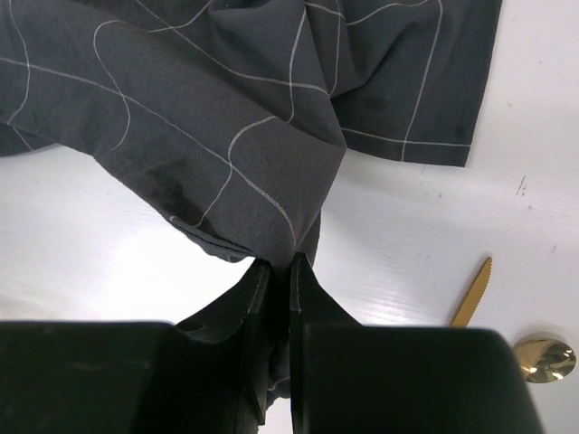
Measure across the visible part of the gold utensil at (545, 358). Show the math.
Physical size ≈ 3.4 cm
Edges: (545, 338), (545, 382)
Apparent size = 382 - 338 = 44 px
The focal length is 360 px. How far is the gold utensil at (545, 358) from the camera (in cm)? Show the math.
Depth = focal length × physical size / apparent size = 360 × 3.4 / 44 = 27.8 cm
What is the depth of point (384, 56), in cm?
23.3
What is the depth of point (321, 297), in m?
0.10
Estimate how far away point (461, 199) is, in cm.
25.8
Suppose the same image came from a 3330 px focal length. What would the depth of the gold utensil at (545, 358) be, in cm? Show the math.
Depth = focal length × physical size / apparent size = 3330 × 3.4 / 44 = 257.3 cm
